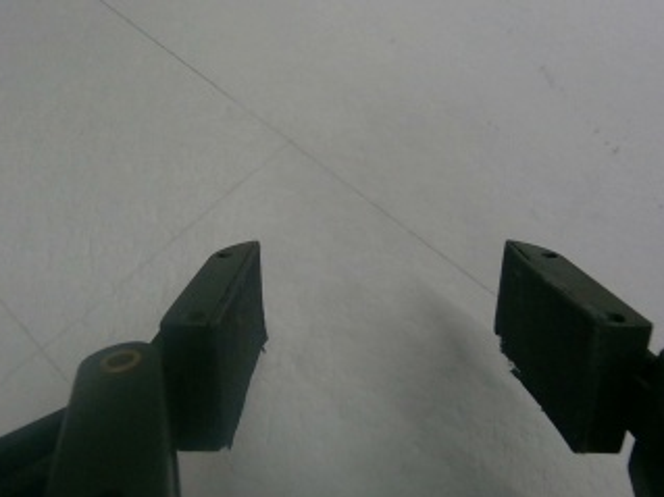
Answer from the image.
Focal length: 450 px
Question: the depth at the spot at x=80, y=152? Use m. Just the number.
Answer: 0.150

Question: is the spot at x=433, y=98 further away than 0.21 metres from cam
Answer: No.

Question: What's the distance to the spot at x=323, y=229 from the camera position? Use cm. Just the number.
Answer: 13.8

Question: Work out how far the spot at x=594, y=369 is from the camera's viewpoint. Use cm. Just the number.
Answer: 6.4

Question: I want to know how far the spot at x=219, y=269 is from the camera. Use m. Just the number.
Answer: 0.086

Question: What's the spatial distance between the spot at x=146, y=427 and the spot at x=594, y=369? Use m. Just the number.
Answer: 0.061

